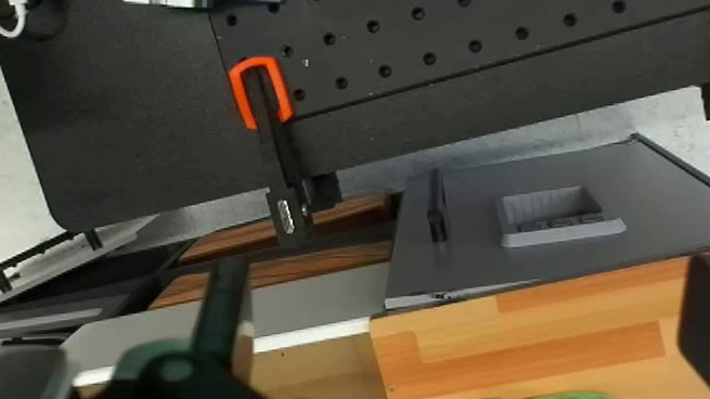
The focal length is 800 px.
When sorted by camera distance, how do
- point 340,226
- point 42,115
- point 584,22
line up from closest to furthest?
point 584,22, point 42,115, point 340,226

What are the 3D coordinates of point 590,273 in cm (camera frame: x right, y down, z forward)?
(18.3, 5.8, 62.4)

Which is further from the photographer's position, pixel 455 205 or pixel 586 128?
pixel 586 128

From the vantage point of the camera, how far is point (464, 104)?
1.467 ft

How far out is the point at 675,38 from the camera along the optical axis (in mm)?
422

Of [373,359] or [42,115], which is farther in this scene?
[373,359]

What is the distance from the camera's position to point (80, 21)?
475mm

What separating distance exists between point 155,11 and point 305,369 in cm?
41.6

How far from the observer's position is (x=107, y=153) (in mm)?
495

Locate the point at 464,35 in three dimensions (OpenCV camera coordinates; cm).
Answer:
(6.0, -9.0, 43.6)

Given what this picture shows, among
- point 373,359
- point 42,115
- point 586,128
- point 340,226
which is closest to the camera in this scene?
point 42,115

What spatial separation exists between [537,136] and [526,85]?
2.371 feet

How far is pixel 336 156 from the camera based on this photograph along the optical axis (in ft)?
1.536

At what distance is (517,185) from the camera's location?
3.010ft

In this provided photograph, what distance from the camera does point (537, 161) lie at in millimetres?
1016

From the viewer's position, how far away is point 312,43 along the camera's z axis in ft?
1.481

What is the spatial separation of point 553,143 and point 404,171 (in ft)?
0.704

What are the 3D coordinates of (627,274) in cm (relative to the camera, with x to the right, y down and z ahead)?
(20.8, 5.8, 61.3)

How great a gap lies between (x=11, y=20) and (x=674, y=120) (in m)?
0.914

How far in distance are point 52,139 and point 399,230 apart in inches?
16.60

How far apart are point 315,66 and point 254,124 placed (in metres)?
0.051

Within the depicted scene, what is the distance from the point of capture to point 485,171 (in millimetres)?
1025

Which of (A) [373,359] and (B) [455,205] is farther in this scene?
(B) [455,205]
